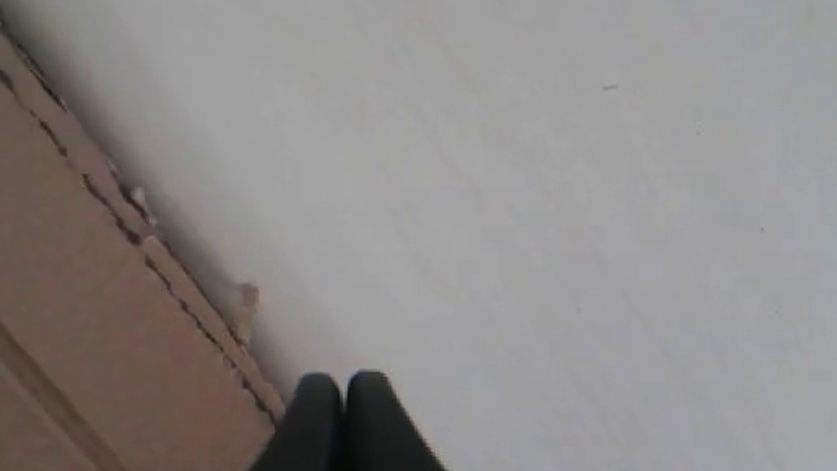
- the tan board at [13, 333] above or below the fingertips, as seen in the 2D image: Above
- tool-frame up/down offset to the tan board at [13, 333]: Down by 4.8 cm
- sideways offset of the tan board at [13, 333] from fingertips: Left by 10.2 cm
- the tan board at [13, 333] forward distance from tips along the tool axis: 12.0 cm
